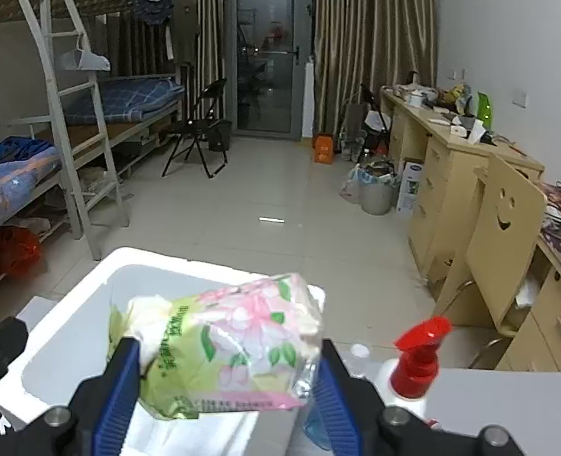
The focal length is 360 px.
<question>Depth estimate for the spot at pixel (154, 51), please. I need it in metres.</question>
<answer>I'd estimate 3.26 meters.</answer>
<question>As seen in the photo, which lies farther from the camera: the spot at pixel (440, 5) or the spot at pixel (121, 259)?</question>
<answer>The spot at pixel (440, 5) is further.</answer>
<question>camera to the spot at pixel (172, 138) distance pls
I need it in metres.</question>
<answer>The depth is 3.35 meters.</answer>
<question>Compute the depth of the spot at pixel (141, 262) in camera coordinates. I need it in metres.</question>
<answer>The depth is 0.27 meters.</answer>
